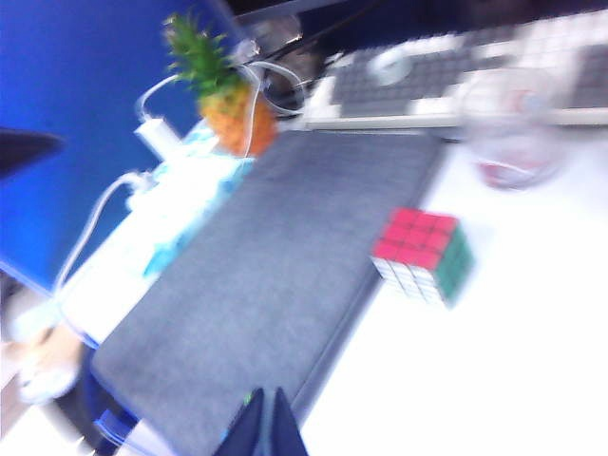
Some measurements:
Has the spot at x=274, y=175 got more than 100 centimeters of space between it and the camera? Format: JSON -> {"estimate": false}
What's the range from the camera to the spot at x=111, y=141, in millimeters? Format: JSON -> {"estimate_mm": 716}
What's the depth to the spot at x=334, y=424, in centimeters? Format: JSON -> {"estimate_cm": 34.9}
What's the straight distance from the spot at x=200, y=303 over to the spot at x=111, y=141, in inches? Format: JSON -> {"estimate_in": 15.1}
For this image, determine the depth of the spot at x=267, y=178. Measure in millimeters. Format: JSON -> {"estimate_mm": 594}
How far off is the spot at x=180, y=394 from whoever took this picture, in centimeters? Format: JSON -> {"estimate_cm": 40.6}
